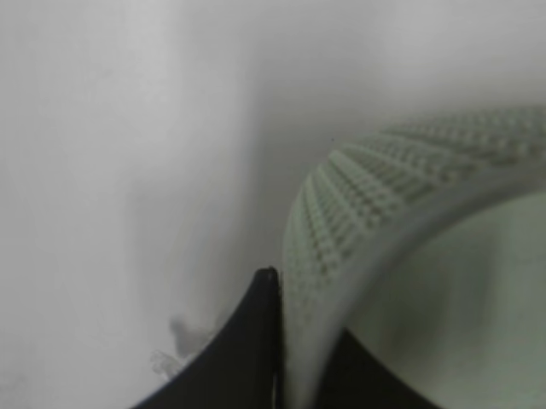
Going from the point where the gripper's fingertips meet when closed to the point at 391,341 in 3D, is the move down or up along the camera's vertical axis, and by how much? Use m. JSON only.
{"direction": "down", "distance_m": 0.024}

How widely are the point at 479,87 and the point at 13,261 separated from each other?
0.213m

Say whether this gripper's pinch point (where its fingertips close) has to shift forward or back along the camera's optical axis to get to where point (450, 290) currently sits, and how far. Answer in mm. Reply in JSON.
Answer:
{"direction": "forward", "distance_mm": 36}

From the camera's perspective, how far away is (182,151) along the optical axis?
0.176 m

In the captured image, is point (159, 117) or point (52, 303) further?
point (52, 303)

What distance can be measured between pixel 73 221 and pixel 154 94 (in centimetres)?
6.7

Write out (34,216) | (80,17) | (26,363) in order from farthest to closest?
(26,363) > (34,216) > (80,17)

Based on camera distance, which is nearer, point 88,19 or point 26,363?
point 88,19

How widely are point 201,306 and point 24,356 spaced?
9.0 centimetres

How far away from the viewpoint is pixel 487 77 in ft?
0.569

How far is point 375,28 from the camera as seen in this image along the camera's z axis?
0.165m

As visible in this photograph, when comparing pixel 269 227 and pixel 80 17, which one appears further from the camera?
pixel 269 227

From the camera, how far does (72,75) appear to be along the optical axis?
0.531 ft

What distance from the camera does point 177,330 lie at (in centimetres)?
20.6

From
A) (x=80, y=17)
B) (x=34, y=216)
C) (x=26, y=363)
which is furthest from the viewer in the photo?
(x=26, y=363)

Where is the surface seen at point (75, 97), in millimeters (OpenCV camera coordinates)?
(-77, -36, 165)

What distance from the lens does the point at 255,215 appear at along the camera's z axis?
188mm

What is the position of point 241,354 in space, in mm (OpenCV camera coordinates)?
(-6, 30, 77)

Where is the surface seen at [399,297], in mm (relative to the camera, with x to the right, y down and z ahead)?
(47, 39, 155)

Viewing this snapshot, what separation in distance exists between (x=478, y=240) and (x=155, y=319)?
14.6 cm

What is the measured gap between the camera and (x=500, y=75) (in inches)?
6.82

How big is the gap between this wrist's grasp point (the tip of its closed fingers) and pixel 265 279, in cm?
1.4

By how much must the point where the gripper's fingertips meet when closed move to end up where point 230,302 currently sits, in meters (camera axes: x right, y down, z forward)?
(-0.023, 0.022, 0.081)

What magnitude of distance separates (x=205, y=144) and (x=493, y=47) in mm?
123

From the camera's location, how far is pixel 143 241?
0.189 meters

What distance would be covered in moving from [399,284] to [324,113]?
0.074m

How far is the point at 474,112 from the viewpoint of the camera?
0.177 meters
